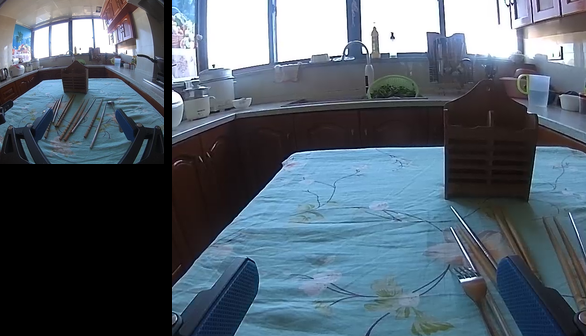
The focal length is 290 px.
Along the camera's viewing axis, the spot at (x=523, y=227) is 365 mm out.
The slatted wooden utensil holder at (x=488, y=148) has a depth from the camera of 436 mm.
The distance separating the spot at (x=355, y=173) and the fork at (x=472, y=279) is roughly 387 mm.
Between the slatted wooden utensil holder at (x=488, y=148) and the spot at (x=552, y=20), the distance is 1392 mm.
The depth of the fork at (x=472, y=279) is 262 mm.
